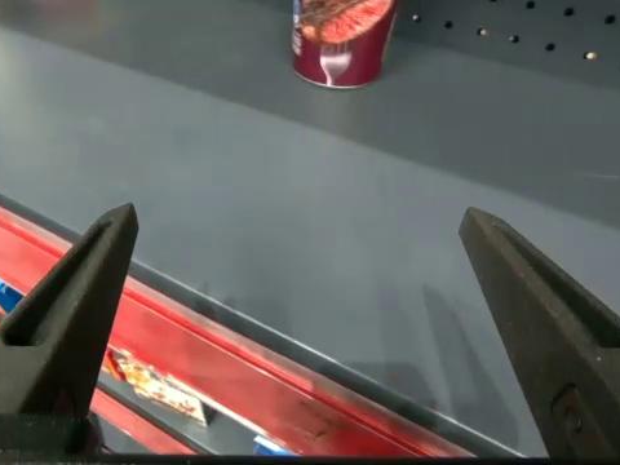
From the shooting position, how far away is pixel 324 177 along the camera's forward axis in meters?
0.265

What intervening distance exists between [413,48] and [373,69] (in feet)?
0.218

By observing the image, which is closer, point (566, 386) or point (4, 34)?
point (566, 386)

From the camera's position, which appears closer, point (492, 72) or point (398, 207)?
point (398, 207)

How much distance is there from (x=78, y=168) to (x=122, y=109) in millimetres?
68

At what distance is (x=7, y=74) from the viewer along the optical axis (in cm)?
32.2

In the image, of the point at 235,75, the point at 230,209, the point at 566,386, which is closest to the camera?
the point at 566,386

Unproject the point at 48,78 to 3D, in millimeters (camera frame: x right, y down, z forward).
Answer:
(-211, -125, 321)

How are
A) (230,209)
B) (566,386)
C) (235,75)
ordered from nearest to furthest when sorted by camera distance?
(566,386)
(230,209)
(235,75)

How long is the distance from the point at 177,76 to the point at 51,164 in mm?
127

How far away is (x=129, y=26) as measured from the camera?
38.6 centimetres

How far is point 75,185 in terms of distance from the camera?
0.244 meters

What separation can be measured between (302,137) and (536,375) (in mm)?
225

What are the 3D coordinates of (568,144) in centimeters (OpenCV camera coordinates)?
(17.7, -6.1, 30.5)

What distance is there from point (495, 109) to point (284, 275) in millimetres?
221

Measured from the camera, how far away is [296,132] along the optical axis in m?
0.295

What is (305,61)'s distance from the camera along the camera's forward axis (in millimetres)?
336

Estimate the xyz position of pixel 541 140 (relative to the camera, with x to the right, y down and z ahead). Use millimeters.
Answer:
(159, -64, 305)

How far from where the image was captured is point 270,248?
0.734 feet

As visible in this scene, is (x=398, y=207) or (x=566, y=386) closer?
(x=566, y=386)

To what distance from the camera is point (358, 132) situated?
0.979 feet

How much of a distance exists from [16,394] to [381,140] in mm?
266

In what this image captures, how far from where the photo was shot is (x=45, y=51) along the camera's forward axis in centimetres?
34.9
